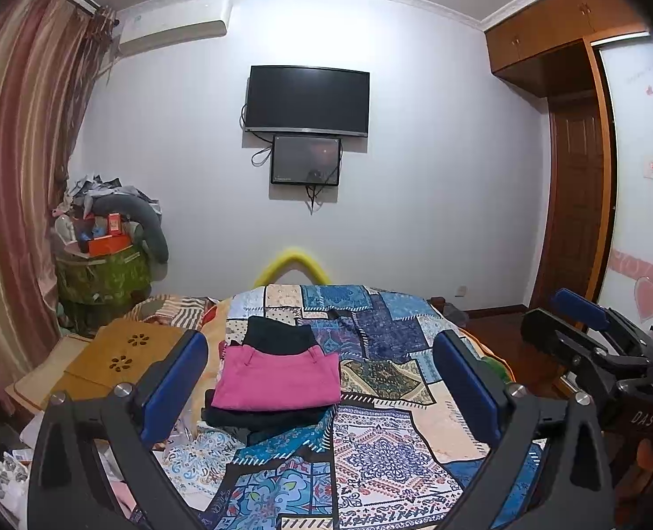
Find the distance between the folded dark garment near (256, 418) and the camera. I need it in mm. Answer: Maybe 446 mm.
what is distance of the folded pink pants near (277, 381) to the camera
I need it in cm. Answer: The camera is 50.0 cm from the folded pink pants near (277, 381).
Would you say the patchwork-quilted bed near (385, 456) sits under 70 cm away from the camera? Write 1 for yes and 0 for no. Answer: 1
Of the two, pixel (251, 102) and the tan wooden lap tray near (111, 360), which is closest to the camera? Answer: The tan wooden lap tray near (111, 360) is in front.
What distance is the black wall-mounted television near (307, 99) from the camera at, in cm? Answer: Somewhere near 138.2 cm.
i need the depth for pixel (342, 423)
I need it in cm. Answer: Pixel (342, 423) sits about 45.2 cm away.
